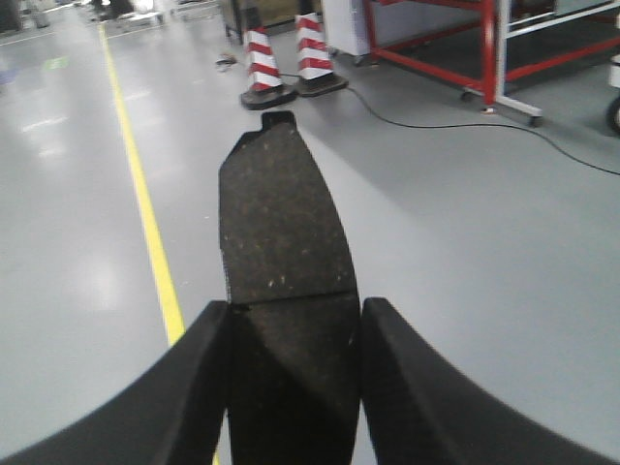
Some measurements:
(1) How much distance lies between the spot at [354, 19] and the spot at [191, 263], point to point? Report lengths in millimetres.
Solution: 2430 mm.
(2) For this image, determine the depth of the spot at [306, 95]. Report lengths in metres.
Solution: 3.333 m.
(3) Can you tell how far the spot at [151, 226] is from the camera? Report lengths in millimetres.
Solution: 2162 mm.
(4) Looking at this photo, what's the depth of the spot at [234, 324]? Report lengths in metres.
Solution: 0.116 m.
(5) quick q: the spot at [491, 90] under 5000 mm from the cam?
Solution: Yep.
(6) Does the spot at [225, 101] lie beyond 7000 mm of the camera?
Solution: Nope.
